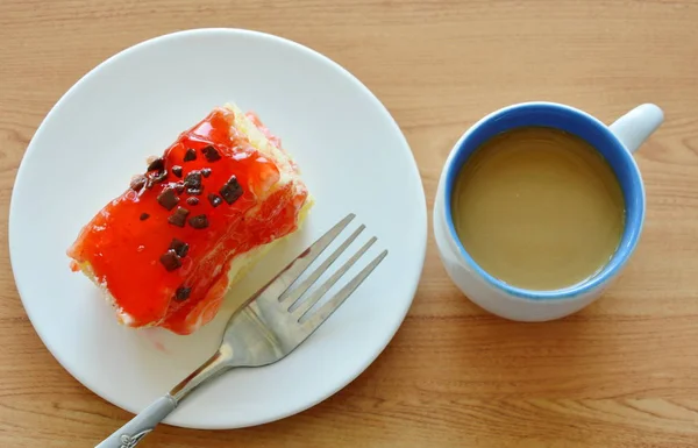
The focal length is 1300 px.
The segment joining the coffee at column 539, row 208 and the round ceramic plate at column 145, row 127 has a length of 178 mm.
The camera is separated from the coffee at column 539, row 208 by 542 mm.
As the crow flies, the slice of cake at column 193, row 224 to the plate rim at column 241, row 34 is 102 mm.
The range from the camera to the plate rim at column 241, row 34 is 582 mm.
